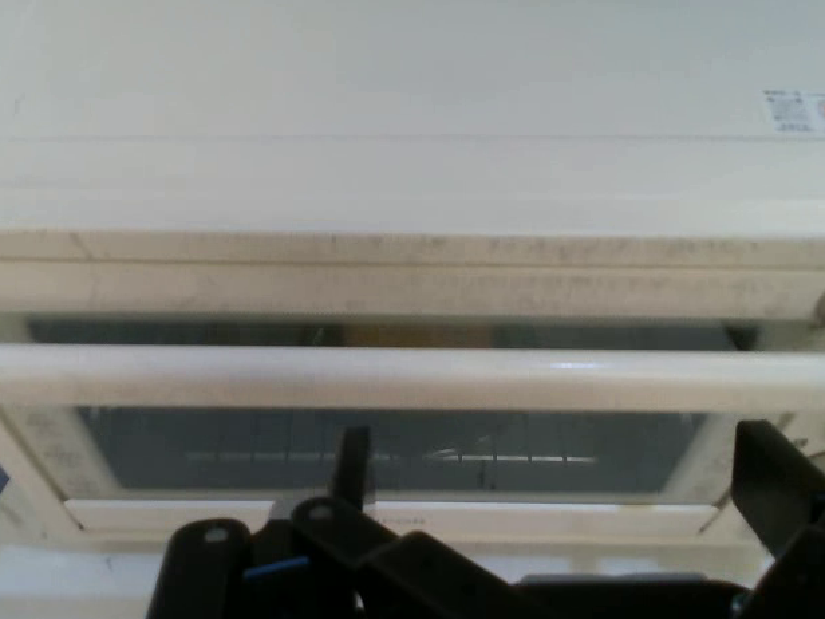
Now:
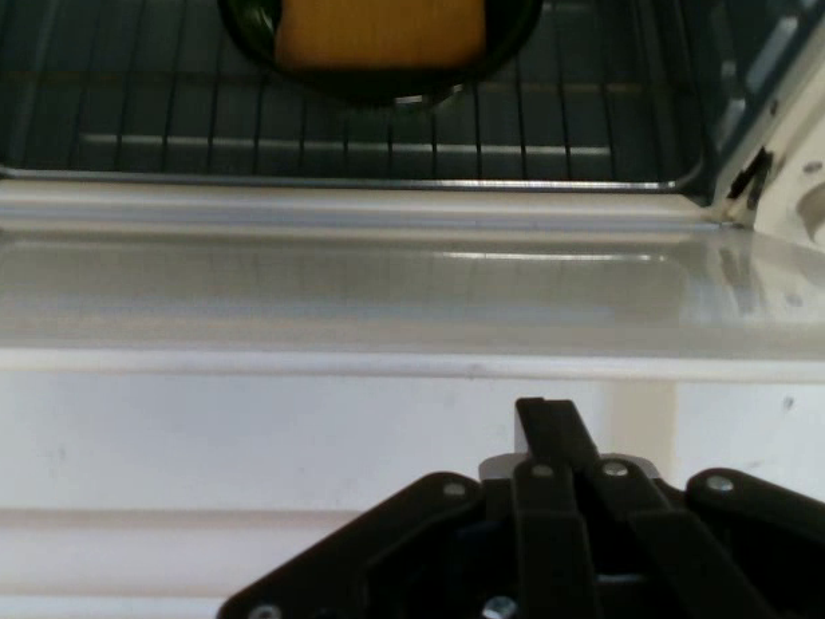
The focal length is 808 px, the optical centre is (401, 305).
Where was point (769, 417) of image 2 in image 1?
out of view
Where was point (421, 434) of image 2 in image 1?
out of view
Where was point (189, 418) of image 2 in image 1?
out of view
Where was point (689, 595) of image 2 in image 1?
on the gripper
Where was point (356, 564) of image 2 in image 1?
on the gripper
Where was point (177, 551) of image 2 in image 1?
out of view
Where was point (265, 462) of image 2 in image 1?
out of view
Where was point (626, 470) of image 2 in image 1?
on the gripper
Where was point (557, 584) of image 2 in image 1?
on the gripper
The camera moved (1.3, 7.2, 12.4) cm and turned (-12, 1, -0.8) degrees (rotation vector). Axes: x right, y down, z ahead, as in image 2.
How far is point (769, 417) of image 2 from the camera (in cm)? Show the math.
Same point in image 1: out of view, so can't triangulate
Estimated depth: about 41.5 cm
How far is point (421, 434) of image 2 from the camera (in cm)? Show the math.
Same point in image 1: out of view, so can't triangulate
Estimated depth: about 40.5 cm
